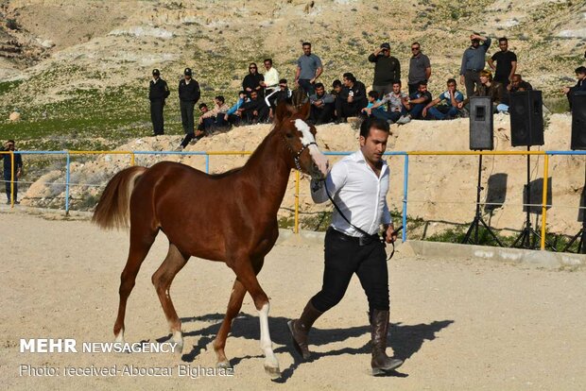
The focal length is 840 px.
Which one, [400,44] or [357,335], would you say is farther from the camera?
[400,44]

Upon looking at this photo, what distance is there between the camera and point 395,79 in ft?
58.5

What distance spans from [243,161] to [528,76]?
25112 mm

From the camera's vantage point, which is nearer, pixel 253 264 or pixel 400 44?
pixel 253 264

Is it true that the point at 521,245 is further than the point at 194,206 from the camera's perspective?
Yes

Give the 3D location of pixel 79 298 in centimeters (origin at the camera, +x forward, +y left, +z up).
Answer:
(1027, 259, -126)

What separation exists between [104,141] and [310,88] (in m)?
16.5

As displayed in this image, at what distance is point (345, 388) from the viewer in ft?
21.6

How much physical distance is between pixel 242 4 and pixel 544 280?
6130cm

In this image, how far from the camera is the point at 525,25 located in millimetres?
55156

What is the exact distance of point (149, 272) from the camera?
12.5m

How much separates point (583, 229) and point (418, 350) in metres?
6.11

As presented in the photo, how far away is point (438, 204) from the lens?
1602 cm

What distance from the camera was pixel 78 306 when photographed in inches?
386

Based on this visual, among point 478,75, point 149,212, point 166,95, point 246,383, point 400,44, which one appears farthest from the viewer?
point 400,44

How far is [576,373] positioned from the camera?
273 inches

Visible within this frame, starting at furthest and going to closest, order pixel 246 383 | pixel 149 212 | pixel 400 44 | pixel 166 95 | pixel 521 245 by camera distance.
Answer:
pixel 400 44
pixel 166 95
pixel 521 245
pixel 149 212
pixel 246 383

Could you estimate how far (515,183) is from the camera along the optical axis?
51.0ft

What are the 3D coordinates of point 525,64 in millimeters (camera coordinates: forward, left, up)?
(43812, -12038, 6791)

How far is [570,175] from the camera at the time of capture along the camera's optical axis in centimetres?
1494

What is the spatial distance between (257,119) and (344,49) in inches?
1531

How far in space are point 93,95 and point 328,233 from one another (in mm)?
47751

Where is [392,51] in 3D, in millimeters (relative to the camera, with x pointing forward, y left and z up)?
(55219, -6520, 9425)
